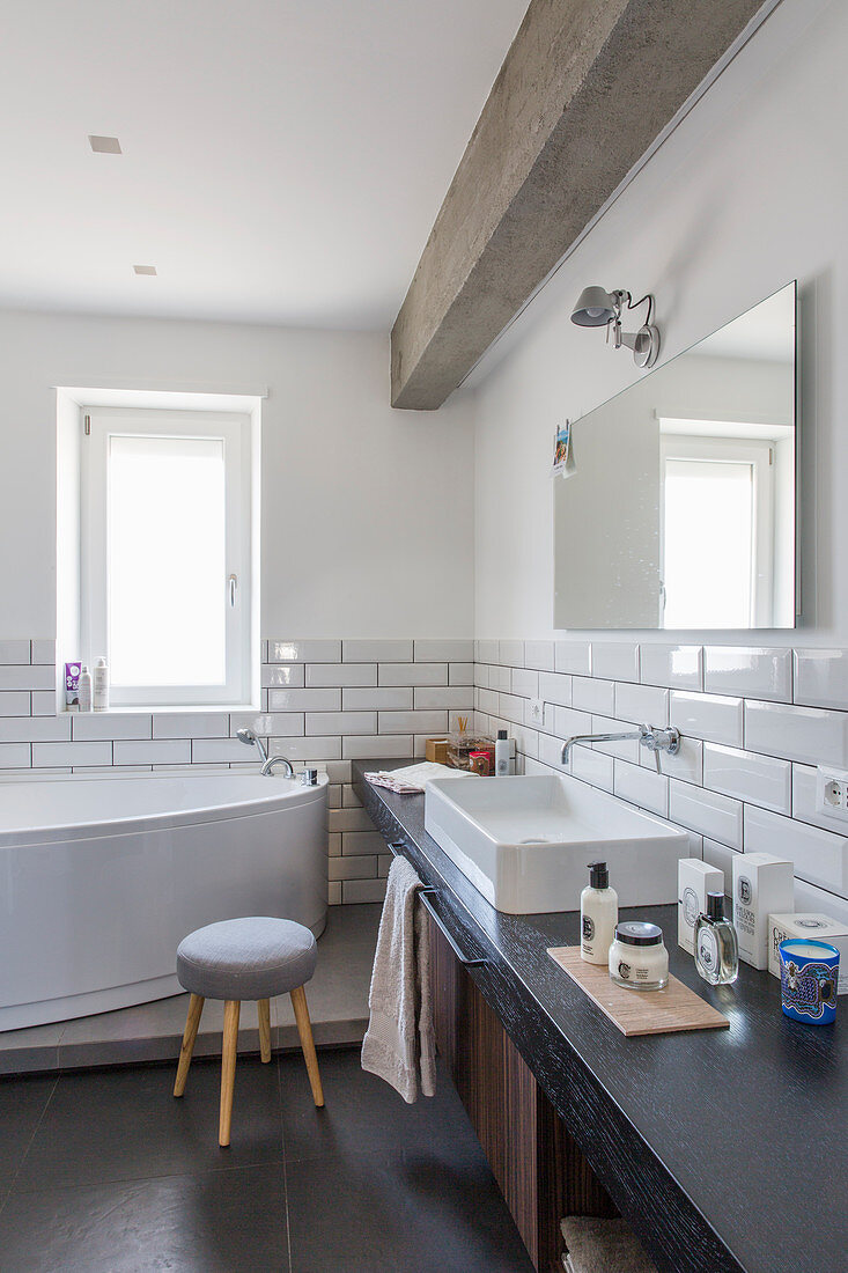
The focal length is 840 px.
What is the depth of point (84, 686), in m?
3.658
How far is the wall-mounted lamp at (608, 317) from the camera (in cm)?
200.8
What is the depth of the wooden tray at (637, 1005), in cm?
124.7
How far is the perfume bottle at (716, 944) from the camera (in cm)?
133.9
